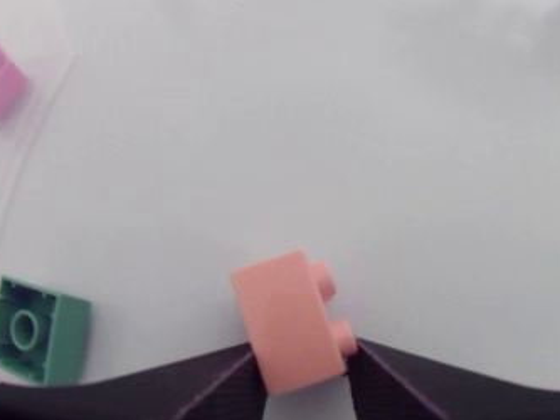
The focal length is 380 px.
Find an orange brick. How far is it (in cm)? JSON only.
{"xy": [288, 315], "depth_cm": 8.8}
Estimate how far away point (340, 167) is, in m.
0.131
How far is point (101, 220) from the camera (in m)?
0.127
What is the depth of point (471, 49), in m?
0.148
